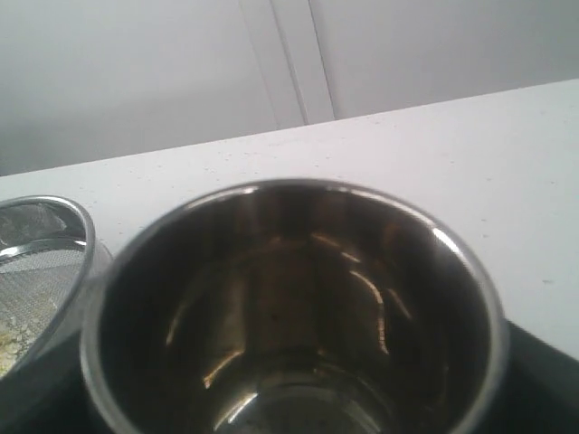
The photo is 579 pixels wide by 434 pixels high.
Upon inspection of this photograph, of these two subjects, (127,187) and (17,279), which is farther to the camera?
(127,187)

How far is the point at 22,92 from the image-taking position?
967 millimetres

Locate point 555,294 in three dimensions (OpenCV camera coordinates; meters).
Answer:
(0.130, 0.047, 0.219)

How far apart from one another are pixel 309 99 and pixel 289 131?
0.447 meters

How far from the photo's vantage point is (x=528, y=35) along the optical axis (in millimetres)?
750

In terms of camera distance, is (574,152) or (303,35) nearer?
(574,152)

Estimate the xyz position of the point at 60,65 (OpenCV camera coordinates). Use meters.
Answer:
(-0.463, -0.268, 0.914)

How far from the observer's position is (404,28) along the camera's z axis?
77.8cm

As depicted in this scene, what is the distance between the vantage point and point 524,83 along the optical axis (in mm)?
796

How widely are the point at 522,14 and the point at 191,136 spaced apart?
0.657 m

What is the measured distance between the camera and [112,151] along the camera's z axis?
102.3cm

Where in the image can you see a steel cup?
[289,308]

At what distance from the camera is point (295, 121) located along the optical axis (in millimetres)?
909

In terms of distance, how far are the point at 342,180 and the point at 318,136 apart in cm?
8.6

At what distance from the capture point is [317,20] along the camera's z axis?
794 millimetres

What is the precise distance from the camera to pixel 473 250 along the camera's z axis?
25.6 cm

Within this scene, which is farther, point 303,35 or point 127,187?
point 303,35

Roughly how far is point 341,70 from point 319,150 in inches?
19.03
